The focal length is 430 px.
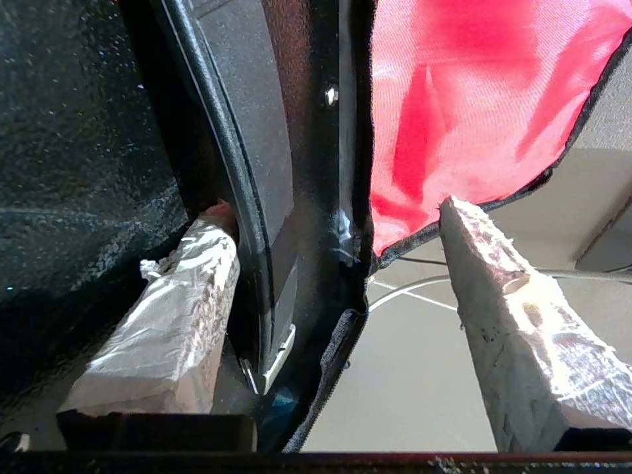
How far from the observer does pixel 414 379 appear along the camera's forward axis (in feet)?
2.10

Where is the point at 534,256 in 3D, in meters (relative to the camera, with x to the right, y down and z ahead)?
(0.263, 0.024, 0.521)

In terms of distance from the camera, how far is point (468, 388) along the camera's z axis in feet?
2.03

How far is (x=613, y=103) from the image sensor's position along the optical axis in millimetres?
329

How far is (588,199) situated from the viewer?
16.21 inches

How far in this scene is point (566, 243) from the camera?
477 millimetres

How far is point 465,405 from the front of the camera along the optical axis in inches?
23.89

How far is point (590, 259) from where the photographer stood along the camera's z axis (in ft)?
1.55

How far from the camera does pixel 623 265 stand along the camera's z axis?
1.470 ft

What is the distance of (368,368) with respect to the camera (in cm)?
66.5
